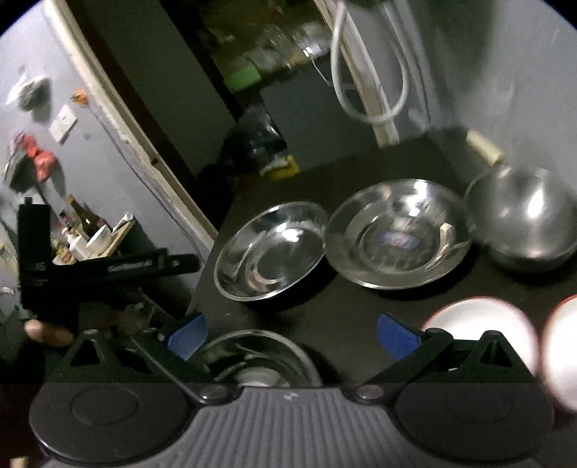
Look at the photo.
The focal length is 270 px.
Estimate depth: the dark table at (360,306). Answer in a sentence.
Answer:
From the lens, the dark table at (360,306) is about 229 millimetres away.
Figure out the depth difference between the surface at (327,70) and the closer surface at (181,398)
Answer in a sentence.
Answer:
Along the optical axis, the surface at (327,70) is offset behind the surface at (181,398) by 763 millimetres.
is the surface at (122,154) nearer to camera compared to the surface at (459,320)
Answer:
No.
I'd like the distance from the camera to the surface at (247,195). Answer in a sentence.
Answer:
The z-distance from the camera to the surface at (247,195) is 511 millimetres.
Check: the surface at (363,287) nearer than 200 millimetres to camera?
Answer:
No.
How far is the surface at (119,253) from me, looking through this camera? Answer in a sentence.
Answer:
The distance between the lens and the surface at (119,253) is 899 millimetres.
